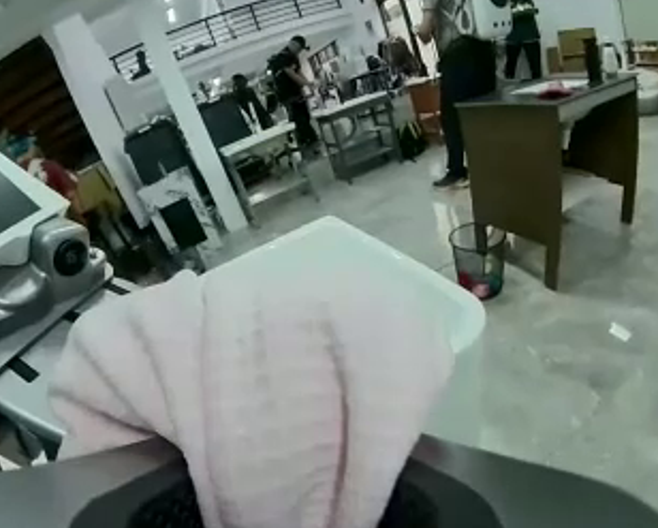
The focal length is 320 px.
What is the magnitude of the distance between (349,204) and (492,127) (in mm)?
1735

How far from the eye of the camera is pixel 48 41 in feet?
6.777

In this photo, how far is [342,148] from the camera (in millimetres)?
3221

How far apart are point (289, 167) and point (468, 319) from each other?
3.435m

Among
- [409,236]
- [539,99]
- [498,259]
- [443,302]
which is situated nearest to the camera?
[443,302]

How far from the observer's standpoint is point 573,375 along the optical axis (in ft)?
2.989

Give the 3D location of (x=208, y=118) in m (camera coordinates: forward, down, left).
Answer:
(2.987, -1.497, 1.212)

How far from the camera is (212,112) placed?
3.003 meters

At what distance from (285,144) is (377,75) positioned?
2600mm

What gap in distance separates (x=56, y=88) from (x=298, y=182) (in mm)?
3122

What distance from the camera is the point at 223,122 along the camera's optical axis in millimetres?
3083

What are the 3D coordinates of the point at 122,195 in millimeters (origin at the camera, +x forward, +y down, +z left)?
(2868, -706, 2092)

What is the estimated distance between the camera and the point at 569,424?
2.590ft

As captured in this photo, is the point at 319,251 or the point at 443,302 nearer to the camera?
the point at 443,302

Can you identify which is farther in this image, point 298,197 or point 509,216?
point 298,197

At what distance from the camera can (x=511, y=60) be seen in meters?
4.038

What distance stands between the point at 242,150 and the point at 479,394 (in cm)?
284.8

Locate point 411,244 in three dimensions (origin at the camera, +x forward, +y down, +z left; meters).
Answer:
(1.988, -0.118, -0.511)

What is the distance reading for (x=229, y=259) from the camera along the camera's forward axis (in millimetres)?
2572

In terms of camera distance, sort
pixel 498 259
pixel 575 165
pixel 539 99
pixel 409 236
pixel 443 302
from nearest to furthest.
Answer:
pixel 443 302
pixel 539 99
pixel 498 259
pixel 575 165
pixel 409 236

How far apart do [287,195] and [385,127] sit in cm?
134.9

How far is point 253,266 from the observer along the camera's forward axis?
1031 mm

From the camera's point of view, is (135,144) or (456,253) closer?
(456,253)
